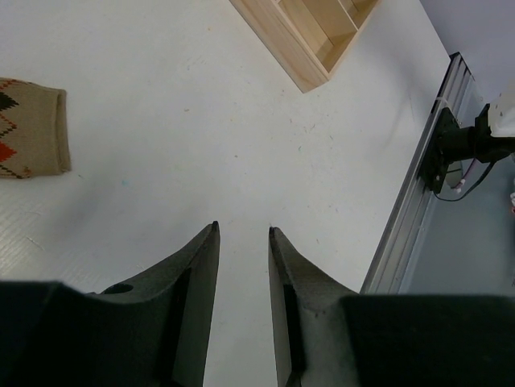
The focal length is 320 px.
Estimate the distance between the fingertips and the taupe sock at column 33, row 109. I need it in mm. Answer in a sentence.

The distance separating the taupe sock at column 33, row 109 from the fingertips is 219 mm.

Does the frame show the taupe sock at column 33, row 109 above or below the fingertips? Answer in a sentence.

In the frame, the taupe sock at column 33, row 109 is above the fingertips.

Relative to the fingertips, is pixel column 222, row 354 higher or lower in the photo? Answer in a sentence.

In the photo, pixel column 222, row 354 appears lower than the fingertips.

